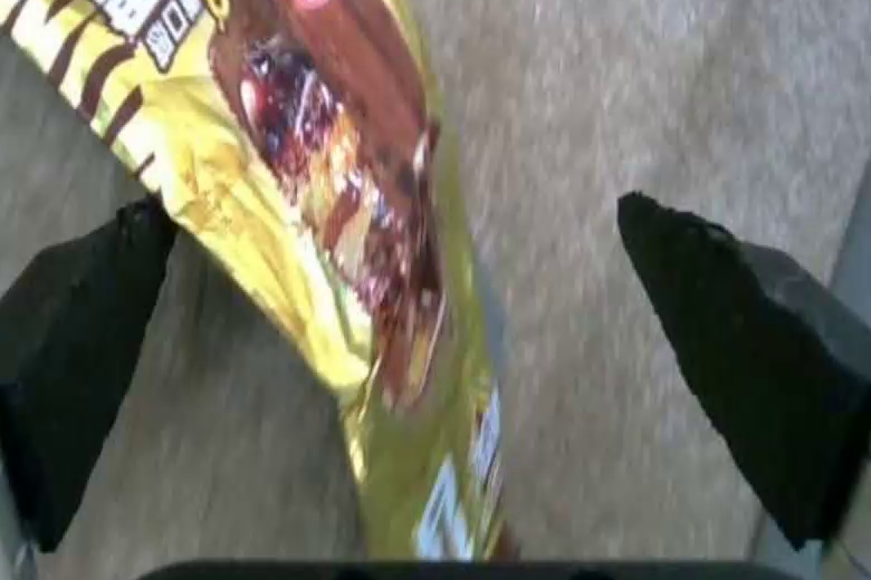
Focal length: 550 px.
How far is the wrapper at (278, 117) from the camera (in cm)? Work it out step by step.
Actual span ≈ 7.1 cm
Opposite edges: (163, 204), (411, 19)
Span in the image = √((411 - 163)² + (204 - 19)²) = 309 px
Distance = focal length × actual span / span in the image = 550 × 7.1 / 309 = 12.6 cm
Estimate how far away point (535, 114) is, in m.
0.191
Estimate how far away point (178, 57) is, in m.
0.116
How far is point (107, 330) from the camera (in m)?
0.092
